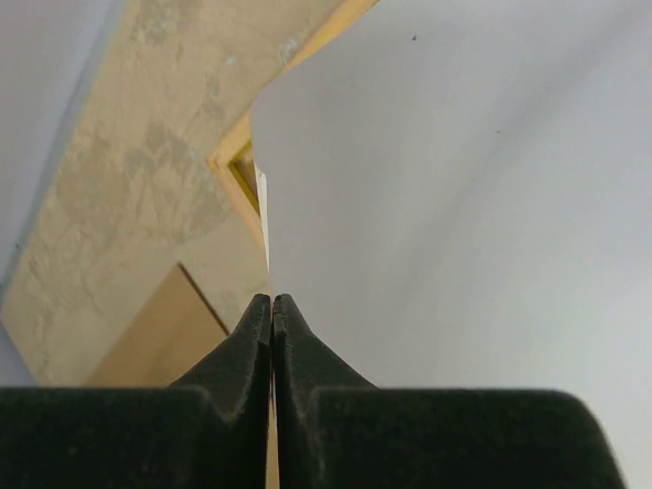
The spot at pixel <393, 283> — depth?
around 24 cm
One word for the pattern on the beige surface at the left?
Mottled
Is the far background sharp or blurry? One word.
Blurry
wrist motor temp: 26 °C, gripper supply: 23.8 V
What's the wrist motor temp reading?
It reads 26 °C
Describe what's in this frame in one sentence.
A dark two-finger gripper is at the edge of a large pale sheet, with a light wood-coloured frame corner, a flat brown piece and a mottled beige surface behind it.
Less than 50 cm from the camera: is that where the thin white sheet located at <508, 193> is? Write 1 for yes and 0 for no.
1
